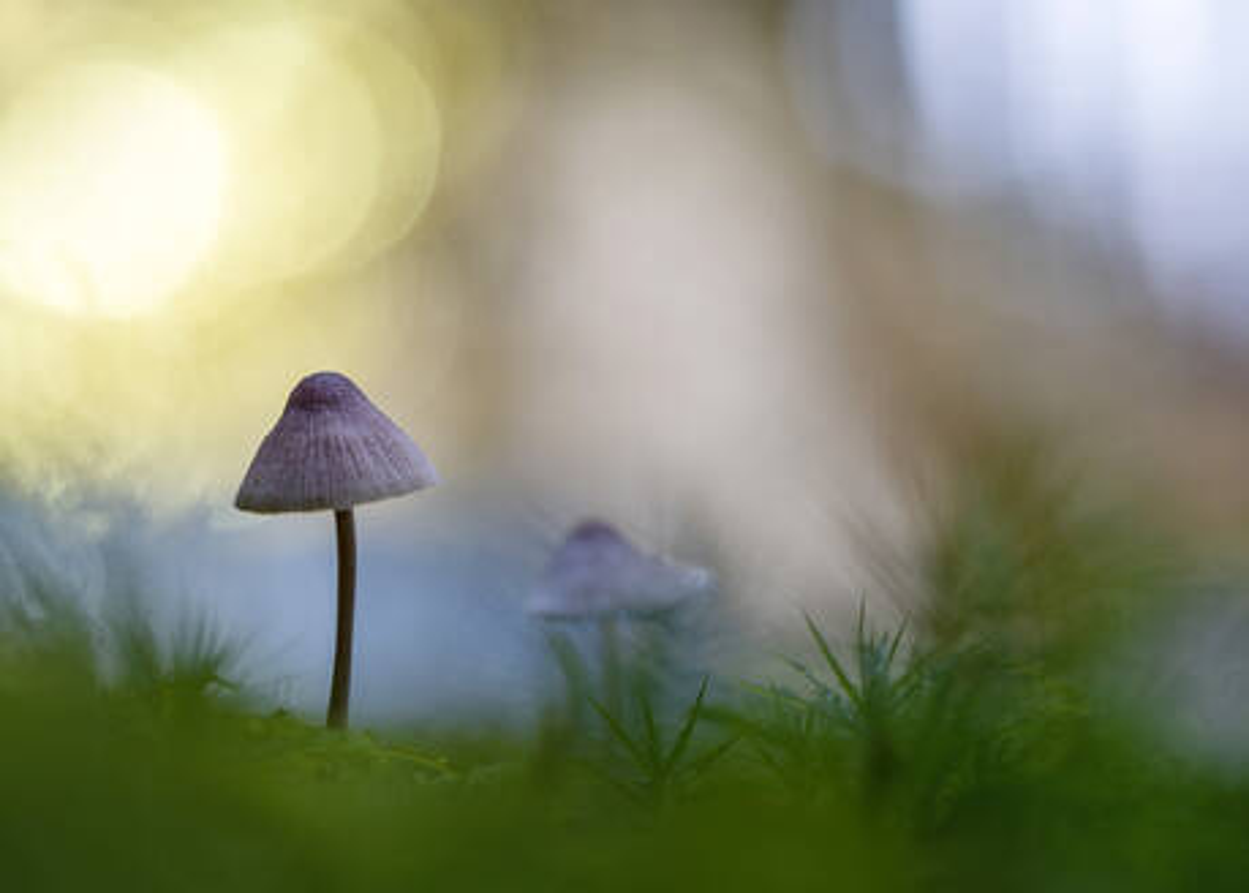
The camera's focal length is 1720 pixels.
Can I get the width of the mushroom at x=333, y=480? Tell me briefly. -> About 2 centimetres.
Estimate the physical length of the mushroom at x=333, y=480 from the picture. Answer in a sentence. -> I make the mushroom at x=333, y=480 about 4 centimetres.
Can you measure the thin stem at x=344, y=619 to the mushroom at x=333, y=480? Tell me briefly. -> Somewhere around 2 centimetres.
